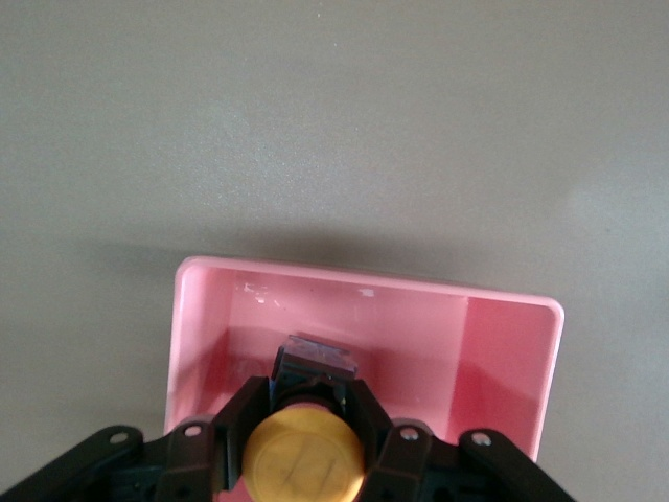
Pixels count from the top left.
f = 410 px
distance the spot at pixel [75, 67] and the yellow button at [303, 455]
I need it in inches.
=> 8.1
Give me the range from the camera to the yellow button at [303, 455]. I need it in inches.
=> 5.0
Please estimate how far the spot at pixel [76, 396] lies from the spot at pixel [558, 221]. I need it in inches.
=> 11.0
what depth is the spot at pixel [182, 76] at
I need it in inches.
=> 7.9
